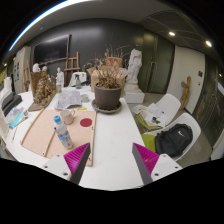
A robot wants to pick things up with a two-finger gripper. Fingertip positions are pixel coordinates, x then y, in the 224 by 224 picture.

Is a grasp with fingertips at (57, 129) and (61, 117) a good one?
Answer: Yes

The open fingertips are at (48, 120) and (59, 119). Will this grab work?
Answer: No

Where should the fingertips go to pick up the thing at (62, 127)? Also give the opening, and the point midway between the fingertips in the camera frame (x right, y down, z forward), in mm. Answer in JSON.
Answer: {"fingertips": [[53, 121], [65, 120]], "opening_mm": 61, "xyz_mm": [-238, 42, 336]}

